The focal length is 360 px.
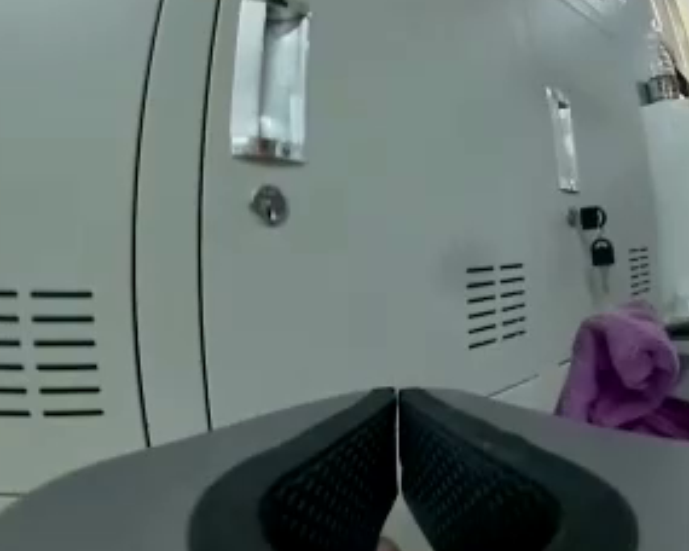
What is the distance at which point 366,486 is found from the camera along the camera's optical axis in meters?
0.096

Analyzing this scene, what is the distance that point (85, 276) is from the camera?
14.8 centimetres

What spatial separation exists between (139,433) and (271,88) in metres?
0.183

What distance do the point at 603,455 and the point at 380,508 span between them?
0.064 m

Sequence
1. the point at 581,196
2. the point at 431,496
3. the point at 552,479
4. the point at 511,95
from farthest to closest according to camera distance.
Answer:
the point at 581,196 → the point at 511,95 → the point at 431,496 → the point at 552,479

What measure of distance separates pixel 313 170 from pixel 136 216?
90 mm

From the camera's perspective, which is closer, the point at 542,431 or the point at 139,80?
the point at 542,431

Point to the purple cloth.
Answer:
[622, 368]

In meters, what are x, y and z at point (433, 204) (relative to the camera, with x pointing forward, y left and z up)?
(0.227, -0.057, 0.045)

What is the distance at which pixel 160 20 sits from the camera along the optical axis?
148 millimetres

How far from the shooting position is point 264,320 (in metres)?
0.184

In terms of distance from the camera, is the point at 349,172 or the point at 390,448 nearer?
the point at 390,448

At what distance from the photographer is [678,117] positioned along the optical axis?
1.266 ft

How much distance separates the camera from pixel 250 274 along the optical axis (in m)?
0.180

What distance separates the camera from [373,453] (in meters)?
0.100

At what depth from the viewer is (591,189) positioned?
0.318 metres

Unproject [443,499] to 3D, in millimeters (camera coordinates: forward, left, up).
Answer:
(89, -24, -60)

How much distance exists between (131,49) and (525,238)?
291 millimetres
